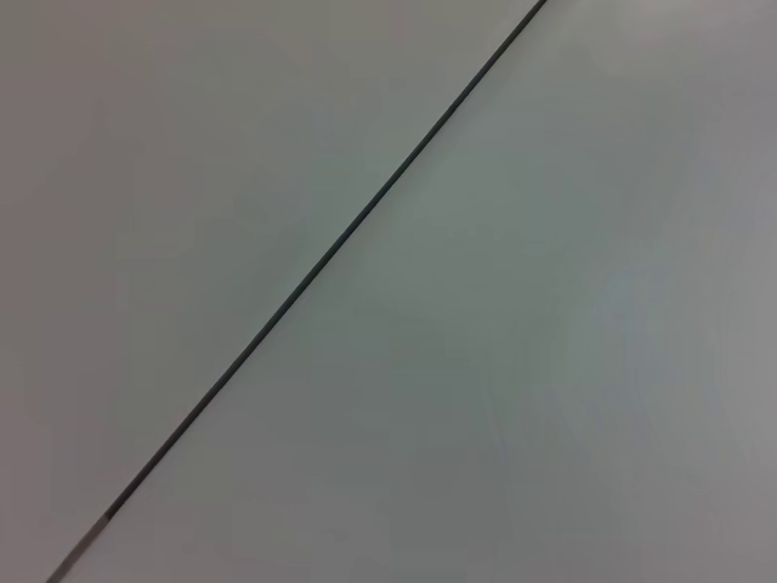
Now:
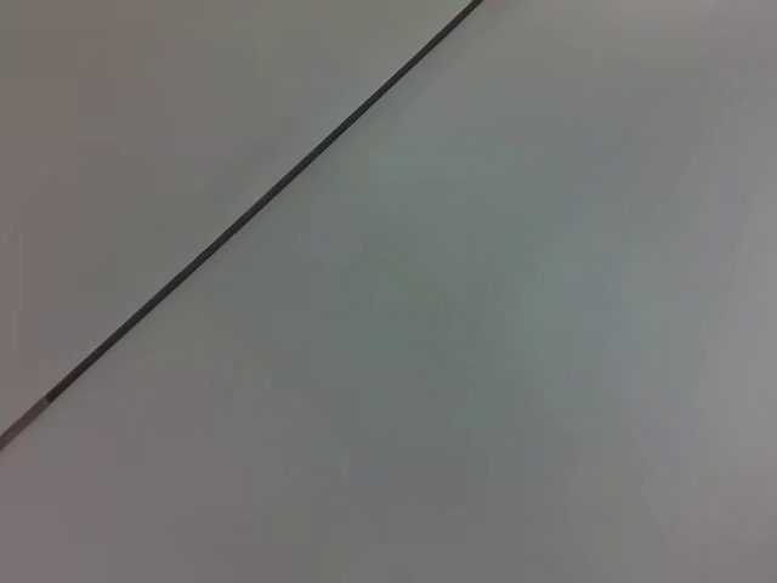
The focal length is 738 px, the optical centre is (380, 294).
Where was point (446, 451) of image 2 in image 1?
[493, 525]
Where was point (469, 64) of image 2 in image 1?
[471, 145]
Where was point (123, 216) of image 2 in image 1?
[161, 333]
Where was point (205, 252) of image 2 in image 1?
[241, 356]
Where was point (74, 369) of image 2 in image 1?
[128, 486]
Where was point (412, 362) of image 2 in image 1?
[449, 440]
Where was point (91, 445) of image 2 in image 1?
[151, 558]
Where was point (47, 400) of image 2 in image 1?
[107, 517]
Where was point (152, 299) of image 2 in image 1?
[195, 409]
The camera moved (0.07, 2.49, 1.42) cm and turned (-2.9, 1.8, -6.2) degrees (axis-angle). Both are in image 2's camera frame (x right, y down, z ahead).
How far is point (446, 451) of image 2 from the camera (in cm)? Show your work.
Match in image 1: (493, 525)
Lens distortion: small
With the camera's turn undone = (493, 525) rotated by (2.9, -1.8, 6.2) degrees = (445, 493)
Shift in y = 493 − 451 = 42 px
Pixels from centre = 493 − 294 = 199 px
Depth = (focal length × move down − pixels from centre × move ahead) ÷ shift = (738 × 2.49 − 199 × 1.42) ÷ 42 = (1837.62 − 282.58) ÷ 42 = 1555.04 ÷ 42 = 37.0 cm
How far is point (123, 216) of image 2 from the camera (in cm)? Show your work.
Match in image 1: (161, 333)
Lens distortion: small
With the camera's turn undone = (161, 333) rotated by (2.9, -1.8, 6.2) degrees = (135, 271)
Shift in y = 271 − 216 = 55 px
Pixels from centre = 271 − 294 = -23 px
Depth = (focal length × move down − pixels from centre × move ahead) ÷ shift = (738 × 2.49 − (-23) × 1.42) ÷ 55 = (1837.62 − (-32.66)) ÷ 55 = 1870.28 ÷ 55 = 34.0 cm
